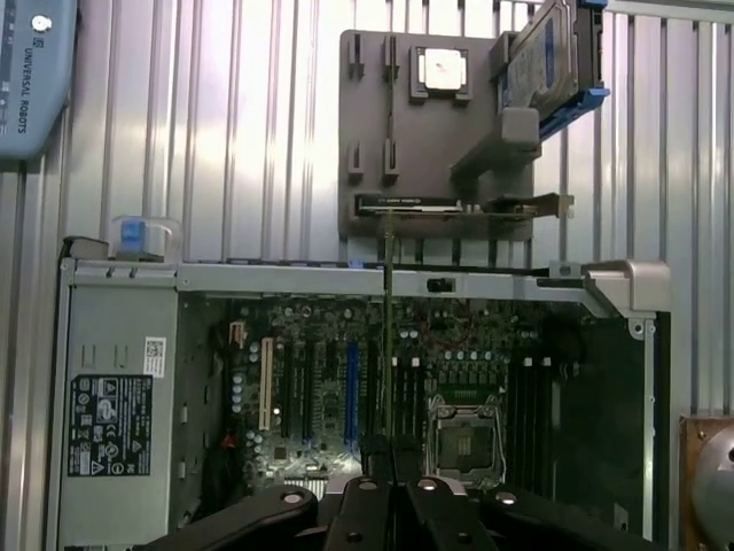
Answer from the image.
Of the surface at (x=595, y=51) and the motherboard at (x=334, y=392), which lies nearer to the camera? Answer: The surface at (x=595, y=51).
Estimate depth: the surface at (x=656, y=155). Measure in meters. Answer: About 0.511 metres.
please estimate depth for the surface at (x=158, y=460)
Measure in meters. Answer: About 0.288 metres.
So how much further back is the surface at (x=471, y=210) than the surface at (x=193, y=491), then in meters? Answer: About 0.070 metres.
